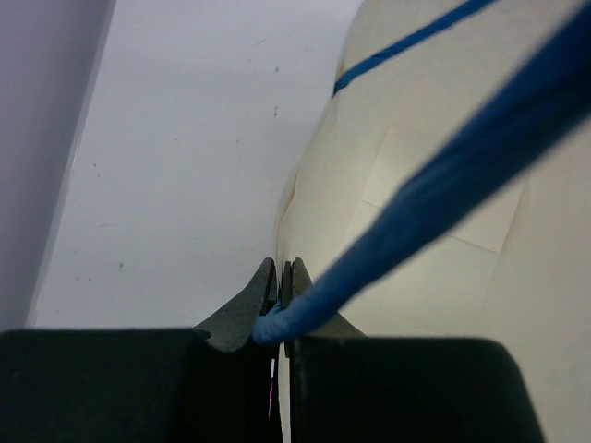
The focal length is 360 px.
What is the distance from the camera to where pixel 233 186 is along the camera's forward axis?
386mm

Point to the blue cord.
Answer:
(416, 175)

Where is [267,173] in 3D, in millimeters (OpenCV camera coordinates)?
(-36, -55, 385)

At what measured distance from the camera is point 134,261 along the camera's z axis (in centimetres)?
38.5

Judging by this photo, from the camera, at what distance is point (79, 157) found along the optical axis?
401 mm

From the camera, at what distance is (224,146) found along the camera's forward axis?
39.1 centimetres

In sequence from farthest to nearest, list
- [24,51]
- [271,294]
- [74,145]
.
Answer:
[74,145]
[24,51]
[271,294]

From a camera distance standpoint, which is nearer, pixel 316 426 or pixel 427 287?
pixel 316 426

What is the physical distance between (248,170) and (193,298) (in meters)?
0.148

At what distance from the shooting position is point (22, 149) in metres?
0.378

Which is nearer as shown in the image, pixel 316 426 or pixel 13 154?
pixel 316 426

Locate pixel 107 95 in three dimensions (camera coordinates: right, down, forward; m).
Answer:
(-0.220, -0.147, 0.405)

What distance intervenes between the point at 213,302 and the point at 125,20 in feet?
1.110

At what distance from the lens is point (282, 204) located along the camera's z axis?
14.97 inches

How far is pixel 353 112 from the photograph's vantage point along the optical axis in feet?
1.270

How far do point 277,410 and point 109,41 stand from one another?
0.478m

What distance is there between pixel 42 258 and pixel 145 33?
0.280 m

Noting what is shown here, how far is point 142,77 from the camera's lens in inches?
15.92
